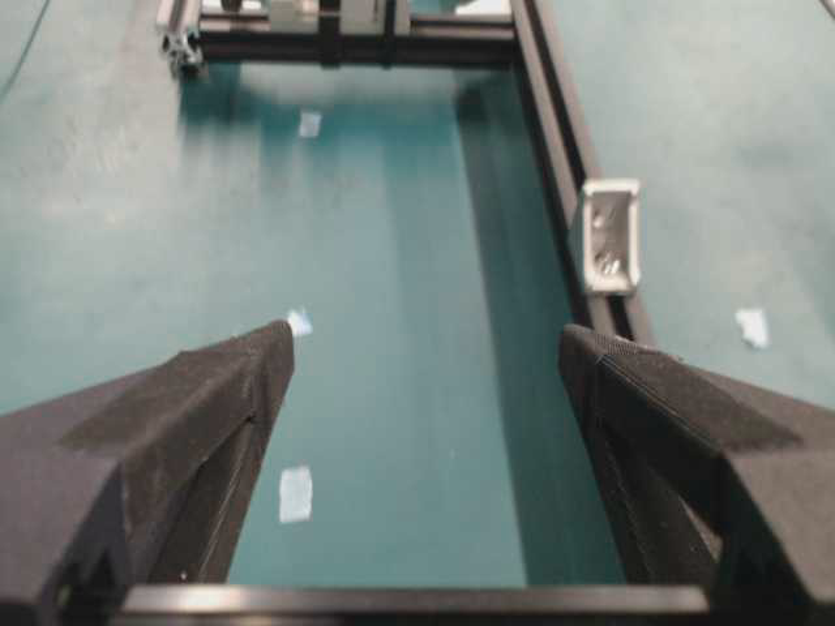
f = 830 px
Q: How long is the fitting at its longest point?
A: Approx. 3.9cm
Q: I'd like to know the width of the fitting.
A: Approx. 2.3cm
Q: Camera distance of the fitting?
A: Approx. 29.5cm
